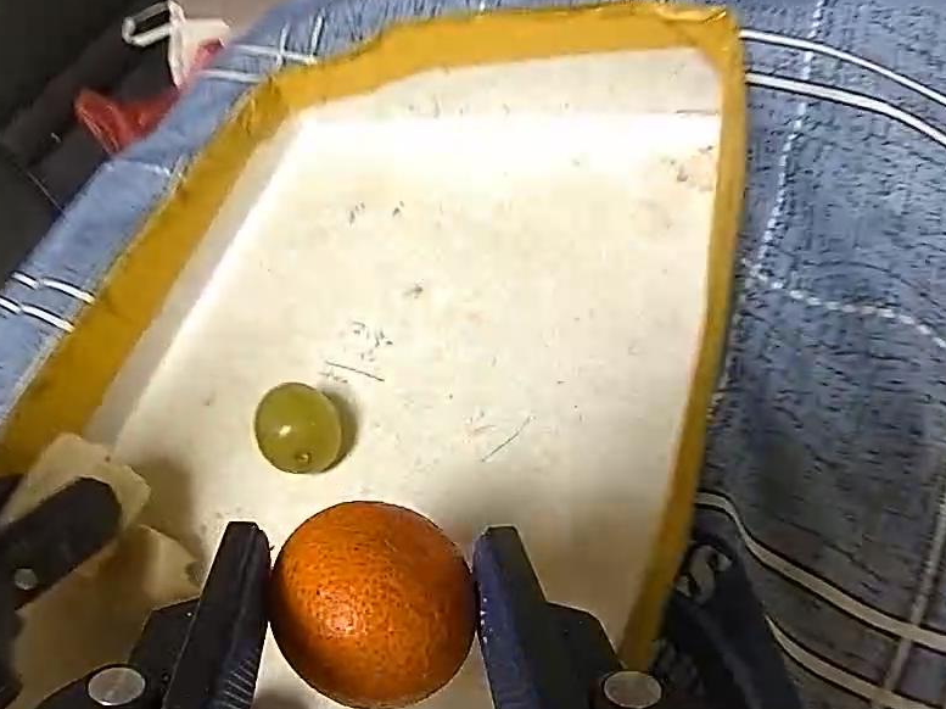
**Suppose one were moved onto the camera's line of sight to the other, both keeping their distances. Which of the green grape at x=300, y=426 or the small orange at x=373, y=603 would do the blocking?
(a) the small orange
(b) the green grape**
a

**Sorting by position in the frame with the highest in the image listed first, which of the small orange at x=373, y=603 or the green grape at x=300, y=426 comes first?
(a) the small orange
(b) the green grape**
b

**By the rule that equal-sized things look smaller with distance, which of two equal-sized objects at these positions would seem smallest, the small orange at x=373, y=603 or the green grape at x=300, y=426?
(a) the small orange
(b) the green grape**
b

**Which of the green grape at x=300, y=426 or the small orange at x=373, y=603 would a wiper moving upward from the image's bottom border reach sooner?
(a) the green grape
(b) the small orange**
b

